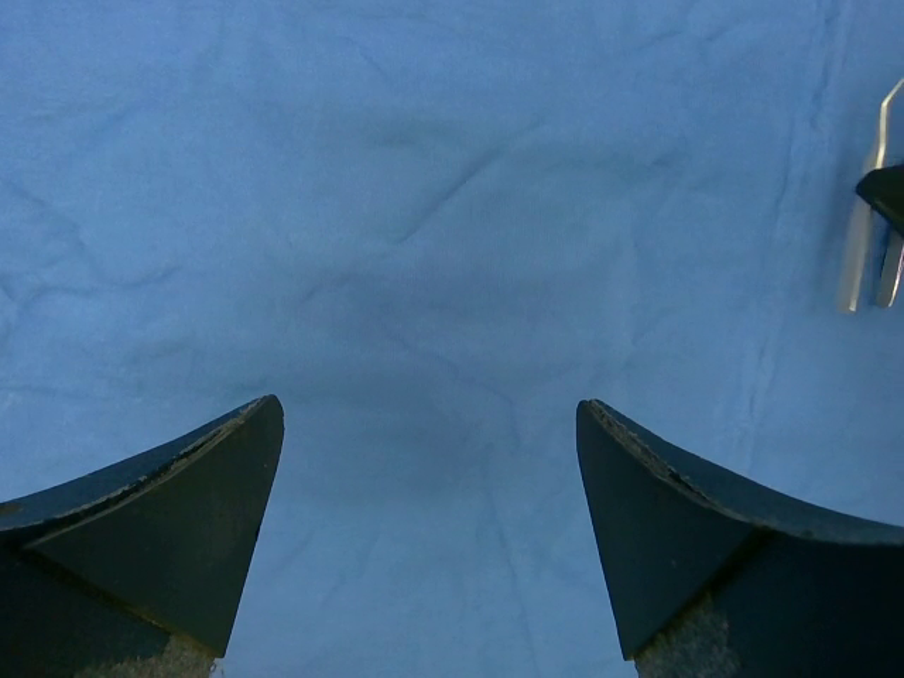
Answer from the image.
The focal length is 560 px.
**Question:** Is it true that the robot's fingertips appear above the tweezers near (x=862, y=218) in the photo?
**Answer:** no

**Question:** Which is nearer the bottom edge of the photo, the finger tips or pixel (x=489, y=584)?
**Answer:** pixel (x=489, y=584)

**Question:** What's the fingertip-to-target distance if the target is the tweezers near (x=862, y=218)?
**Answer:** 314 mm

